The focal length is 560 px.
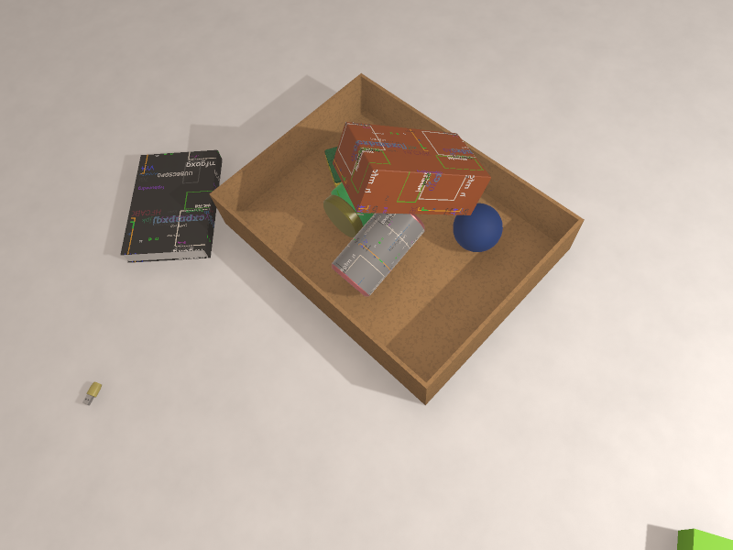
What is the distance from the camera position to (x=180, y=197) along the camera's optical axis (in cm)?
83.7

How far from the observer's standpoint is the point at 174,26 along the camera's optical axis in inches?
41.43

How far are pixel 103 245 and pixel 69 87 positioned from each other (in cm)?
35.9

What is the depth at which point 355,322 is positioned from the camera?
2.192 ft

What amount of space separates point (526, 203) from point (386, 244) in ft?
0.695

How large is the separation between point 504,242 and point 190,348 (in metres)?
0.456

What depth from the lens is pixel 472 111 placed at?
0.902m

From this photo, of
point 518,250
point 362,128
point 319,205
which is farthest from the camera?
point 319,205

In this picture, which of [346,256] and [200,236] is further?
[200,236]

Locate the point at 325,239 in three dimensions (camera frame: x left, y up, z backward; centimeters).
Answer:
(5.9, 5.1, -80.9)

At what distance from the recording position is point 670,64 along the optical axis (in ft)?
3.005

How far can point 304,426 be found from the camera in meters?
0.691

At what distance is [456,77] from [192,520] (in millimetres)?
768

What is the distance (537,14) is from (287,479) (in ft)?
2.875

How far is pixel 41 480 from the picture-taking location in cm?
68.5

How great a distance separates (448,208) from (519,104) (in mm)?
307

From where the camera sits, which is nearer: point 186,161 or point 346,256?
point 346,256

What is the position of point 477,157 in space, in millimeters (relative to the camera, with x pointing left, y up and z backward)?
(-155, 164, -776)

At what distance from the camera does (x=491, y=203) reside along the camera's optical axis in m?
0.816

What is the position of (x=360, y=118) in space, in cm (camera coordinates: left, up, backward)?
(1.0, 25.4, -90.9)

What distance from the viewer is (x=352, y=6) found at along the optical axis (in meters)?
1.039

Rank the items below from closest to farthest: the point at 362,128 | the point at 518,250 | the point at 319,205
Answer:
the point at 362,128 → the point at 518,250 → the point at 319,205
